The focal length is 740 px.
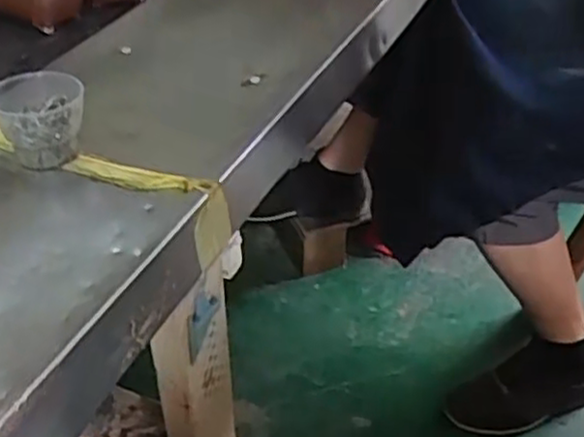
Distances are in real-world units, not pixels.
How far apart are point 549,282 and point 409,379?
0.272m

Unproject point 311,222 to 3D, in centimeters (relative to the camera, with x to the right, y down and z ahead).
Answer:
(3.7, 0.8, 140.6)

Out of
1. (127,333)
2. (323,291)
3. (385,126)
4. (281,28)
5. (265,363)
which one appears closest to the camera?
(127,333)

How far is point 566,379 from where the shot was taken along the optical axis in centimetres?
119.1

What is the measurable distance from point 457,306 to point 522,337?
0.134 meters

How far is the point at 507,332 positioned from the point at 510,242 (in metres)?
0.352

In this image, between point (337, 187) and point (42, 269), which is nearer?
point (42, 269)

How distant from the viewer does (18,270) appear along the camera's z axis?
17.44 inches

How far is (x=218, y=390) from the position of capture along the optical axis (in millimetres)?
937

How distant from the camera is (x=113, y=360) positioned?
16.80 inches

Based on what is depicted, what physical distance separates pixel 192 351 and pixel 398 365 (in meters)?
0.503

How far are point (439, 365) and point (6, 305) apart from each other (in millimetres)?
929

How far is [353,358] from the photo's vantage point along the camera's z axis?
4.132 ft

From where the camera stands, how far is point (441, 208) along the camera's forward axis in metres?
0.984

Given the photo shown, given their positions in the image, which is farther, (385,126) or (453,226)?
(385,126)

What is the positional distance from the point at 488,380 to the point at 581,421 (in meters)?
0.155

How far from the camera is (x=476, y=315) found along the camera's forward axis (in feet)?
4.506

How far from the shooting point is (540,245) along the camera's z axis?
1047 millimetres

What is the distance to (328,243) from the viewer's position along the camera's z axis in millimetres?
1439

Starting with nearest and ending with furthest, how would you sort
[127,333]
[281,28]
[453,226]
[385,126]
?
[127,333]
[281,28]
[453,226]
[385,126]

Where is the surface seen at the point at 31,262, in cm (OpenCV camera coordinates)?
(-15.7, 2.7, 44.7)

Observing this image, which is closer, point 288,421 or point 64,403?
point 64,403

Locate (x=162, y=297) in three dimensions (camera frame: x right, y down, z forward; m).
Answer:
(-0.081, 0.049, 0.463)
